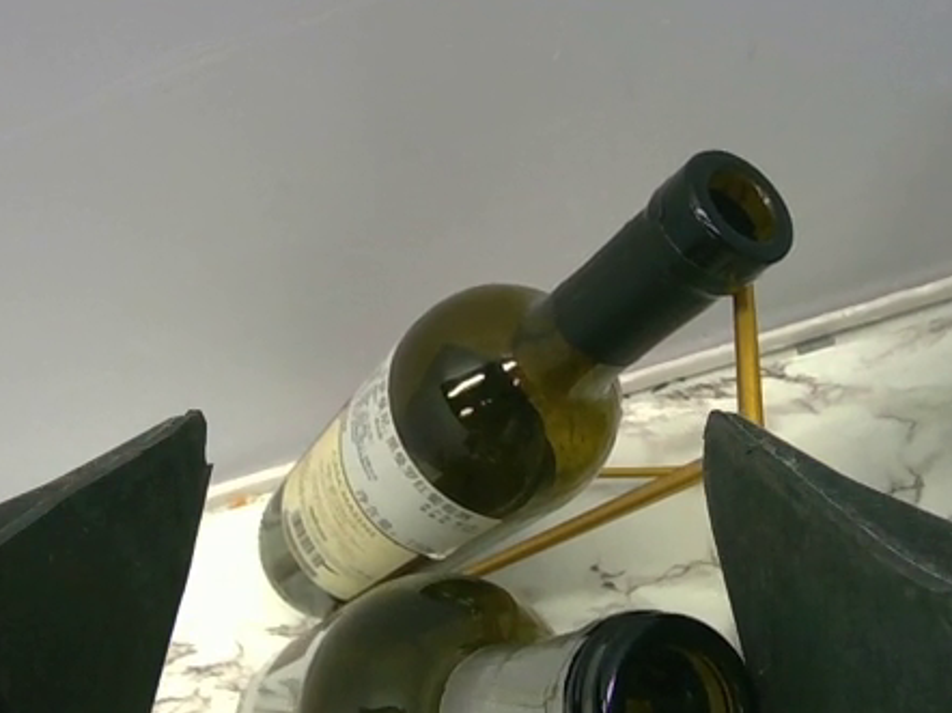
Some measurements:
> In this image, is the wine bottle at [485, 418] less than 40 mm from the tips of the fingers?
No.
